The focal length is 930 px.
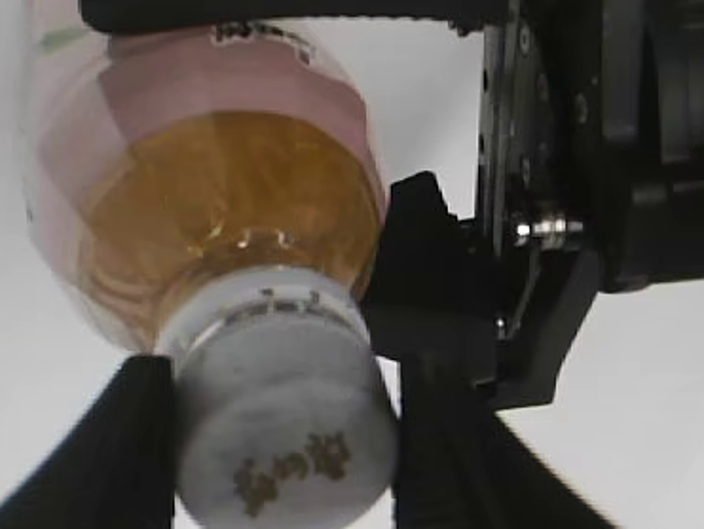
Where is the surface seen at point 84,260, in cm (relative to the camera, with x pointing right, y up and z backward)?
(-4.2, 0.1, -14.4)

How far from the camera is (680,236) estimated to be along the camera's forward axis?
158mm

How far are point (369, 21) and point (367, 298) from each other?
160 mm

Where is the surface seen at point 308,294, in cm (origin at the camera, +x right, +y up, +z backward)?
(-0.6, -0.4, -12.5)

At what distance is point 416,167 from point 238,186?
0.23 metres

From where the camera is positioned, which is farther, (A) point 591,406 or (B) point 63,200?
(A) point 591,406

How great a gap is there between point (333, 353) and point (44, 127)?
7.2cm

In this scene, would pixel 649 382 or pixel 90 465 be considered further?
pixel 649 382

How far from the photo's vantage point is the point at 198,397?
113 millimetres

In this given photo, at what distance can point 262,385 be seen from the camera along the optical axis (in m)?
0.11

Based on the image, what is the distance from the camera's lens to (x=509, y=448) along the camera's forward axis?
0.316ft

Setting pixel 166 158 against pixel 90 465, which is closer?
pixel 90 465

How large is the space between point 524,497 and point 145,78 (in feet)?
0.31

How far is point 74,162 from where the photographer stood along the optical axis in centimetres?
14.6

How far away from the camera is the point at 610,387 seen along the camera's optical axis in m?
0.47

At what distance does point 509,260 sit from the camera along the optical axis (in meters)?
0.20

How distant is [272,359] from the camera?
11.4 cm

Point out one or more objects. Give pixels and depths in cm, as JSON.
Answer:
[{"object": "white cap", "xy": [279, 452], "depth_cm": 11.2}]
